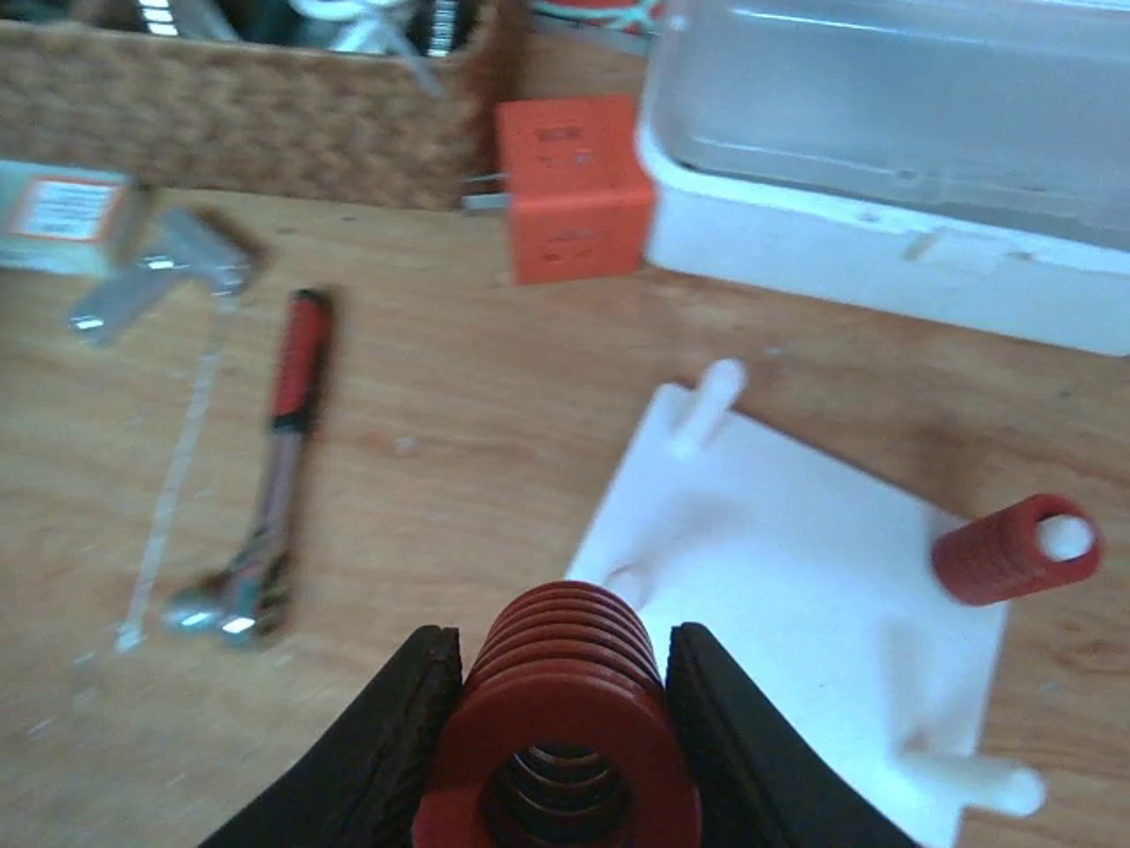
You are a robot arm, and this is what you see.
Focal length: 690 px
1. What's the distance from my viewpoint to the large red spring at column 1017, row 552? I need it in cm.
22.6
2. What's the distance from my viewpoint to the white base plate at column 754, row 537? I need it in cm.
27.0
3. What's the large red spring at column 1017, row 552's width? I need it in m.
0.030
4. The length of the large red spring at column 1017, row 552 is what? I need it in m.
0.059
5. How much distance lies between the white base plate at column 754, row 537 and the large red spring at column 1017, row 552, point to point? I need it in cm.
8.8
